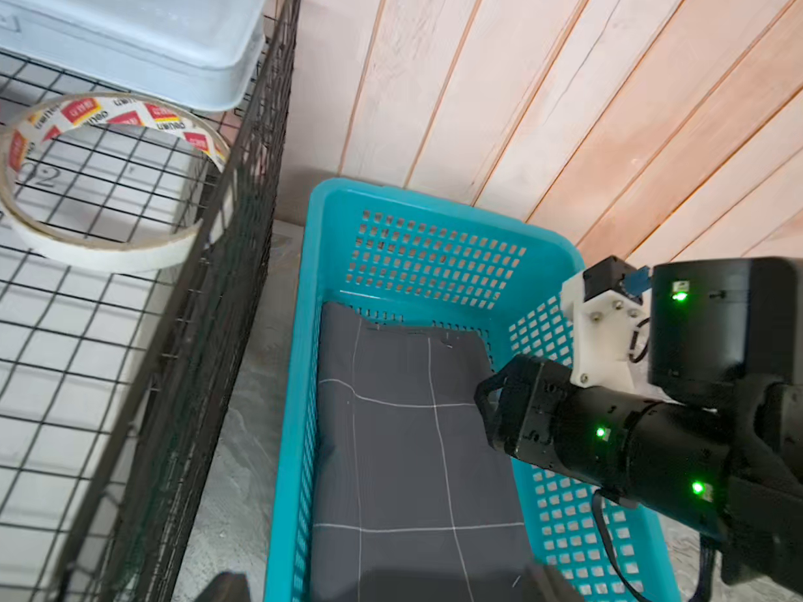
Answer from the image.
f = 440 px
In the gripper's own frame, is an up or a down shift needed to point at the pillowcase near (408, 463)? Down
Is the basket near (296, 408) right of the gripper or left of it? Left
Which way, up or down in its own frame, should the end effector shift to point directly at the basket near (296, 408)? Down
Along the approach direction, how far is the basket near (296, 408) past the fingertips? 156 millimeters
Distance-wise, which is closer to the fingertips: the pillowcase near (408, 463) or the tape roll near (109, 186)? The tape roll
